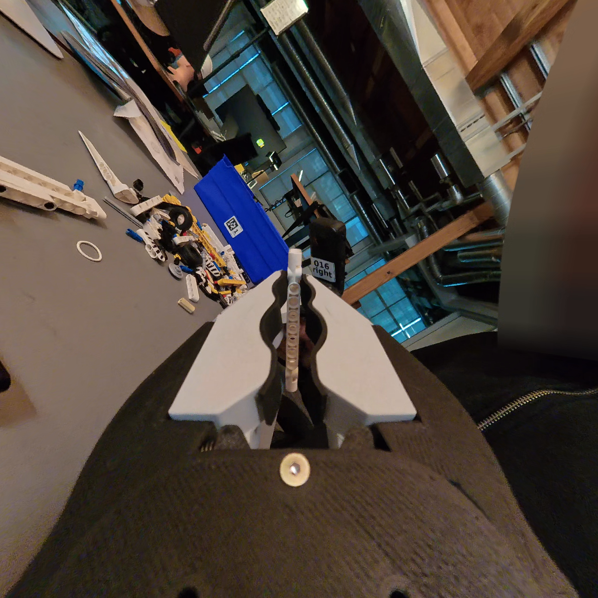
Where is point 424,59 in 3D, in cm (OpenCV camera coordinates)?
(110.9, -210.5, 220.9)

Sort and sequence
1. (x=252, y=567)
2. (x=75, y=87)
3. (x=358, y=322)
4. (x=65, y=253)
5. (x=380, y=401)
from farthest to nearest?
(x=75, y=87)
(x=65, y=253)
(x=358, y=322)
(x=380, y=401)
(x=252, y=567)

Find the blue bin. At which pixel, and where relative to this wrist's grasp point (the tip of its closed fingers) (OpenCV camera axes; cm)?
(239, 220), offset (-13.1, -15.9, 40.2)

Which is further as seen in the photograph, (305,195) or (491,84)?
(491,84)

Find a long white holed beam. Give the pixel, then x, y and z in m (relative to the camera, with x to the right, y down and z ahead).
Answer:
[292,310], at (-0.004, 0.007, 0.145)

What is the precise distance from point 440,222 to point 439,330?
5.347ft

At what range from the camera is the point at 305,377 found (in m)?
0.38

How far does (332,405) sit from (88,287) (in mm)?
177

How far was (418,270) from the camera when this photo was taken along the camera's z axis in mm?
4724

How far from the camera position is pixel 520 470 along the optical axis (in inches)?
6.65

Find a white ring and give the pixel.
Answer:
[89,250]

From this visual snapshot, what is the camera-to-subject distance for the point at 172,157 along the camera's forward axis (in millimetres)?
529

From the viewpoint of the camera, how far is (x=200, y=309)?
27.8 centimetres

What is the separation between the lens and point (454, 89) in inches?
88.96

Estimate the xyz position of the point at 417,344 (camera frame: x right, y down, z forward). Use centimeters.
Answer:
(186.6, 71.3, 395.0)

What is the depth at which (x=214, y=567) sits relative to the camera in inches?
1.53

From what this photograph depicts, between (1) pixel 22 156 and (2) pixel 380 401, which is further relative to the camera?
(1) pixel 22 156

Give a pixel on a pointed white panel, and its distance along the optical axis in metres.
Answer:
(103,168), 0.254 metres

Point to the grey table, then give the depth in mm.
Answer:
(64, 339), 131 mm

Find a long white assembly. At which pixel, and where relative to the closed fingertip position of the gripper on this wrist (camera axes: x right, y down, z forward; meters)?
(48, 194), offset (-0.163, -0.054, 0.011)

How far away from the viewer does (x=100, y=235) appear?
202mm

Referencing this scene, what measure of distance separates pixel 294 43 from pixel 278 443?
653.3 centimetres

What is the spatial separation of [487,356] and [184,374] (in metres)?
0.32
